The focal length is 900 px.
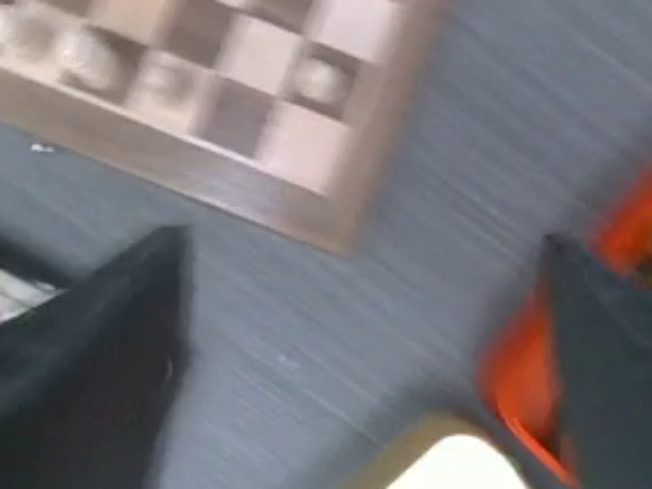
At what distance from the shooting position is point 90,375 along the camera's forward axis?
0.106 m

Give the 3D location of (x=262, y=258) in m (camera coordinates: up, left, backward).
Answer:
(-0.005, 0.029, -0.422)

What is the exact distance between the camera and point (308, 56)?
15.60 inches

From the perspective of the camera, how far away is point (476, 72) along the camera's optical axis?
0.424 meters

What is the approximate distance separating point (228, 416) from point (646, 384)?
341 mm

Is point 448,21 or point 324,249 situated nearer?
point 324,249

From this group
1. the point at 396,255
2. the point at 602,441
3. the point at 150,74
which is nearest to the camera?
the point at 602,441

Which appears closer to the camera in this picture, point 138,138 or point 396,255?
point 138,138

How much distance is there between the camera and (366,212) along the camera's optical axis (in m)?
0.422

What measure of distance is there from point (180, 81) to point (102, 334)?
0.983 ft

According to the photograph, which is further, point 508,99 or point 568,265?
point 508,99

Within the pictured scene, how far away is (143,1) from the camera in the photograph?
0.394 m

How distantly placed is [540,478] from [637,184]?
145 millimetres

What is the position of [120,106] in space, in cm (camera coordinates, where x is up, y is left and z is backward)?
(6.1, 8.9, -39.5)

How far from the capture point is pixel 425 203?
42.4 cm

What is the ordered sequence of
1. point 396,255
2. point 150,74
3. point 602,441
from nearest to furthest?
point 602,441, point 150,74, point 396,255

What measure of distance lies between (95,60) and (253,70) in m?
0.069

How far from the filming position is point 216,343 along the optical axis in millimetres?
421

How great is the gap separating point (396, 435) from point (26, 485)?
0.346 metres

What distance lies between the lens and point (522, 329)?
1.333 ft

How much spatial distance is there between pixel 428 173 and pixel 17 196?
18.9 cm

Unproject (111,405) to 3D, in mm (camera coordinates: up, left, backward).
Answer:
(-19, 26, -114)

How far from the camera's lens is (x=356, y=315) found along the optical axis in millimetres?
423
